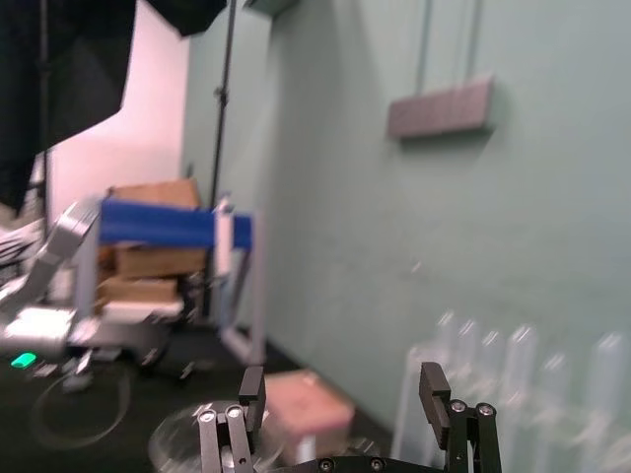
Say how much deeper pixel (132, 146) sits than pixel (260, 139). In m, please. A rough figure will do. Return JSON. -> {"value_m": 0.8}
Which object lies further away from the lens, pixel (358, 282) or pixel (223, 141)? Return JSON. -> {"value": "pixel (223, 141)"}
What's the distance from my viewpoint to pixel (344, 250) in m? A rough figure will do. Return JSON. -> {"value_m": 1.1}
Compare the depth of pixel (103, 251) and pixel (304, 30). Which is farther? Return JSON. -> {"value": "pixel (103, 251)"}
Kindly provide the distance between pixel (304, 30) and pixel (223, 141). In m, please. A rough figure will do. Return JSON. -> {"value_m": 0.8}
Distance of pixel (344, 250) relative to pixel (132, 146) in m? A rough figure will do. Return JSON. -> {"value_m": 1.9}
